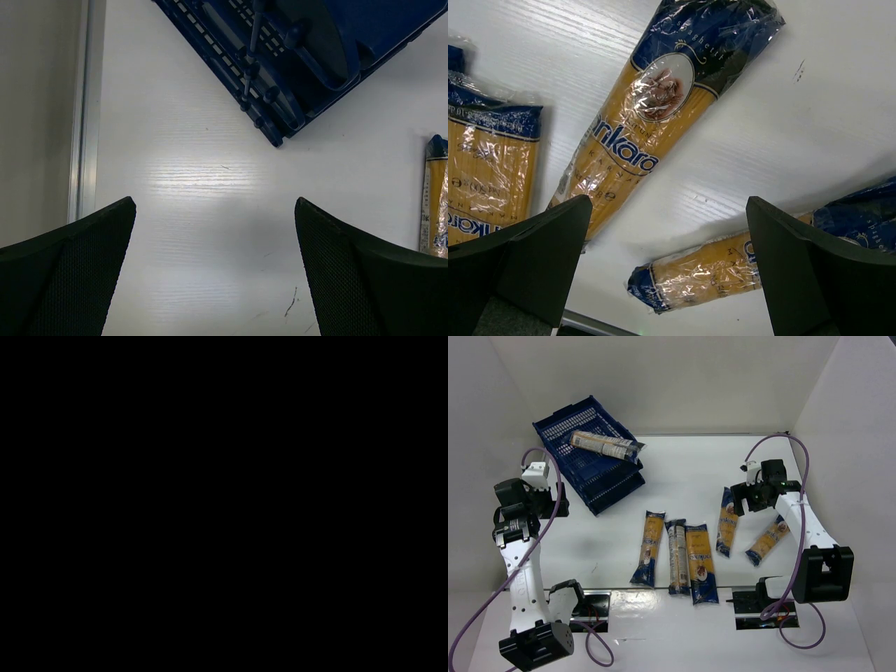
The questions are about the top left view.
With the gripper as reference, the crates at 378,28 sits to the right.
